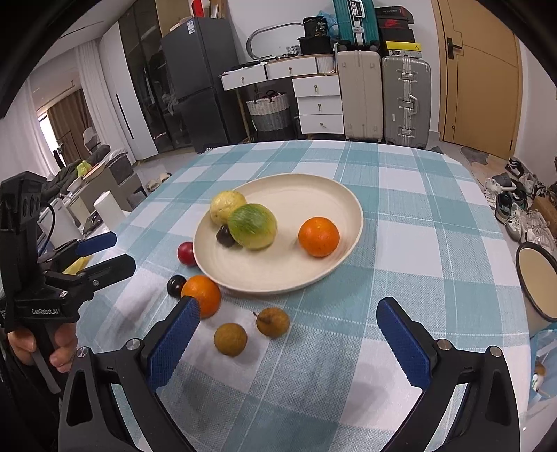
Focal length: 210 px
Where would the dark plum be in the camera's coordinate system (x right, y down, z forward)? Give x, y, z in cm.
(-7.5, -0.5, 24.2)

